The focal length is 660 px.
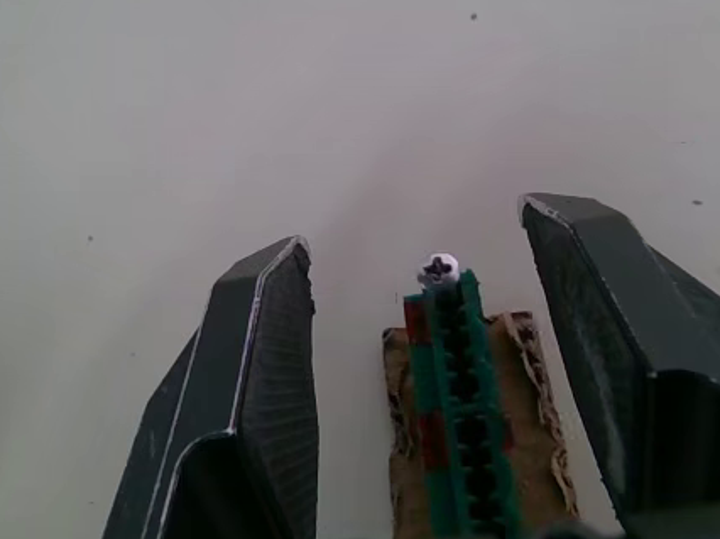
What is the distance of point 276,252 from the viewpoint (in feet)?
0.309

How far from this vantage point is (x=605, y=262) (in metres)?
0.072

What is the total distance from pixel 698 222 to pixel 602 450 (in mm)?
49

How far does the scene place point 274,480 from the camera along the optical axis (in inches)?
2.67

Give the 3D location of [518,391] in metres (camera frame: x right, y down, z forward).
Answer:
(0.024, 0.018, 0.103)

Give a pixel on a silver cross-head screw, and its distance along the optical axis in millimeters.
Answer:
[438,266], 96 millimeters

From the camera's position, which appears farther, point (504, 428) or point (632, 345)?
point (504, 428)

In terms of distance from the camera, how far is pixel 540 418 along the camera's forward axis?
0.104 m

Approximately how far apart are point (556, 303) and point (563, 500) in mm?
31

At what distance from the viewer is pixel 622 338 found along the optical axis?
6.5 centimetres

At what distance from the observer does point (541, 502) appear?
101mm

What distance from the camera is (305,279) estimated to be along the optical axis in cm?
10.0

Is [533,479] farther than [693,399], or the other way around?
[533,479]

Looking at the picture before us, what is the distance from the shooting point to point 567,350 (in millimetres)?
92

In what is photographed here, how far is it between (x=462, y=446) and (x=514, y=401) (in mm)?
16

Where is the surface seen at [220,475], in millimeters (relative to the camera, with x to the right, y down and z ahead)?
(-13, 19, 64)

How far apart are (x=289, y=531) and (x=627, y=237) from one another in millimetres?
49
